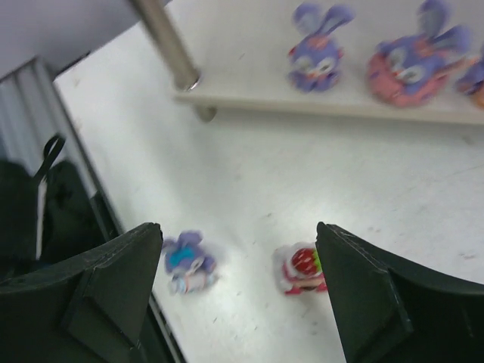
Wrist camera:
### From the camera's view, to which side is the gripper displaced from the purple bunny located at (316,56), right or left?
Left.

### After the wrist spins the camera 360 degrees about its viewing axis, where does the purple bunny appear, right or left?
Right.

